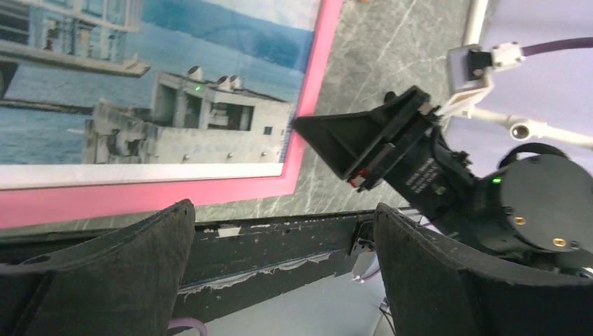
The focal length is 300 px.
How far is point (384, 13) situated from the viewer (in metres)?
0.390

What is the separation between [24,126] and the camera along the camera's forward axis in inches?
6.51

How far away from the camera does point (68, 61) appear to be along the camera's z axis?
6.67 inches

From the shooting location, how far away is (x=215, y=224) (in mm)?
316

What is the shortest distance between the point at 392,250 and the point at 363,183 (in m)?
0.150

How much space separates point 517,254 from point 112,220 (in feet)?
0.972

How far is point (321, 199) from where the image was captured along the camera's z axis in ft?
1.424

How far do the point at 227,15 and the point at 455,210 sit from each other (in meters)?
0.233

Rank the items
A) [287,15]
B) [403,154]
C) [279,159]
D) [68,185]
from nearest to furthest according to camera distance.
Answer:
[68,185] < [403,154] < [287,15] < [279,159]

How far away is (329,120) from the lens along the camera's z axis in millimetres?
286

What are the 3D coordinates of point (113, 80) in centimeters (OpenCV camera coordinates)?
(-11.4, -5.6, 18.8)

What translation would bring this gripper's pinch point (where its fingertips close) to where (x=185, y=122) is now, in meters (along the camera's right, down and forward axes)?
(-0.079, -0.054, 0.083)

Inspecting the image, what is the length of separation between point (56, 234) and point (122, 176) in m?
0.058

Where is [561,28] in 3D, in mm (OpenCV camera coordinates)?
(606, -323, 682)

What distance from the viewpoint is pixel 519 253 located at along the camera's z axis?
8.27 inches

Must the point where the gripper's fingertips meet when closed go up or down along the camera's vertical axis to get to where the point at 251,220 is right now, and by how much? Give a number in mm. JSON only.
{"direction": "down", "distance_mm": 41}

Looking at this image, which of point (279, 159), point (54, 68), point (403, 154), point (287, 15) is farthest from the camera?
point (279, 159)

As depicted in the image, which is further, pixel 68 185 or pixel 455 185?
pixel 455 185

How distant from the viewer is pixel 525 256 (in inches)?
8.25

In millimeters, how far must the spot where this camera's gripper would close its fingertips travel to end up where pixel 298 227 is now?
276

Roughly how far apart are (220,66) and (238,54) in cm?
1.9

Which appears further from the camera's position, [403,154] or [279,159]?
[279,159]

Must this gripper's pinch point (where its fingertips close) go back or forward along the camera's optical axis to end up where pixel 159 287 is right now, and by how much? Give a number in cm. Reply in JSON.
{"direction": "back", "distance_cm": 4.0}

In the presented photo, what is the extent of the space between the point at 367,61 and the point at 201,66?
25.0 centimetres

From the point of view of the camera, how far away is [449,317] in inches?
2.93

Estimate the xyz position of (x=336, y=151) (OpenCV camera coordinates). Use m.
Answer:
(0.038, -0.017, 0.283)

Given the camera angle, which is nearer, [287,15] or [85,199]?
[85,199]
